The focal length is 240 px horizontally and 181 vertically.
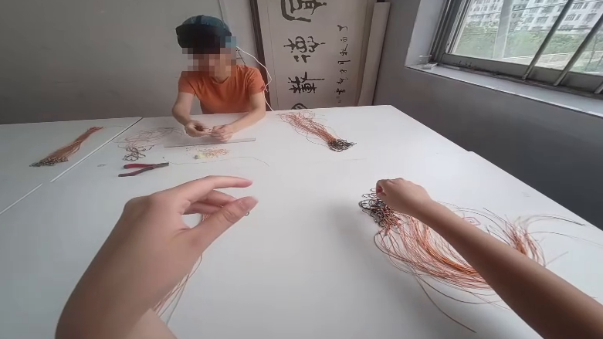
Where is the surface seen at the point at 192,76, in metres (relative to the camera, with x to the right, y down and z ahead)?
(-0.476, -0.536, 1.026)

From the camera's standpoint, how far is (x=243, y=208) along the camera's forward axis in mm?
198

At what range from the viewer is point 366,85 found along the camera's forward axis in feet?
6.33

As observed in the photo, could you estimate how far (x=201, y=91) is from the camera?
107.6 cm

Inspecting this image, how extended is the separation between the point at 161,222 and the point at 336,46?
1966mm

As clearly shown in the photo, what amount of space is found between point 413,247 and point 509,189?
1.170ft

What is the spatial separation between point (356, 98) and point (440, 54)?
2.529 ft

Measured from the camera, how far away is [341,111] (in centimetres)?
113.5

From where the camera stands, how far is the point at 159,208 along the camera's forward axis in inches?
6.42

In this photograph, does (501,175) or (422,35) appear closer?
(501,175)

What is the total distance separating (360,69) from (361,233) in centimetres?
181.2

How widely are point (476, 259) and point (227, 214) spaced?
1.094 feet

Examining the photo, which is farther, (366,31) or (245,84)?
(366,31)

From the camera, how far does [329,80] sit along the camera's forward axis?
6.188 ft

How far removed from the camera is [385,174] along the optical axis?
65.8 centimetres

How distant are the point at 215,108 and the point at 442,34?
1350 millimetres

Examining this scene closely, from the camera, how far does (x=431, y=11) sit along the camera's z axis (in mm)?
1197

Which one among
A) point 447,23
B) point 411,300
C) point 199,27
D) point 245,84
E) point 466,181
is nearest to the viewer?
point 411,300

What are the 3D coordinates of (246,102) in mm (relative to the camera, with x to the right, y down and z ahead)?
(-250, -402, 1078)

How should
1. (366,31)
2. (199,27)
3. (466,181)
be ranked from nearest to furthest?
(466,181), (199,27), (366,31)

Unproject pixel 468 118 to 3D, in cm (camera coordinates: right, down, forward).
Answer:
(90.3, -36.3, 128.0)

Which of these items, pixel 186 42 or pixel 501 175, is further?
pixel 186 42

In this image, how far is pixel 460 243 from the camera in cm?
33.8
